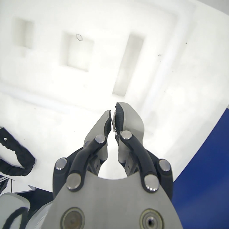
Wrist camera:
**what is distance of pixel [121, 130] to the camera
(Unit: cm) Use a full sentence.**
In this image, the depth of pixel [121, 130] is roughly 10.2 cm.

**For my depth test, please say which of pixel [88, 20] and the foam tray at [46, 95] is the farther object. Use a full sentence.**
As for pixel [88, 20] and the foam tray at [46, 95], the farther away is the foam tray at [46, 95].

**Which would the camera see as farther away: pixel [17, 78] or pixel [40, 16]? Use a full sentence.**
Comparing pixel [17, 78] with pixel [40, 16], the object at greater depth is pixel [17, 78].

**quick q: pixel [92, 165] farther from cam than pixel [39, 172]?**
No

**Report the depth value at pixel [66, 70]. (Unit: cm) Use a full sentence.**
From where the picture was taken, pixel [66, 70] is about 17.2 cm away.

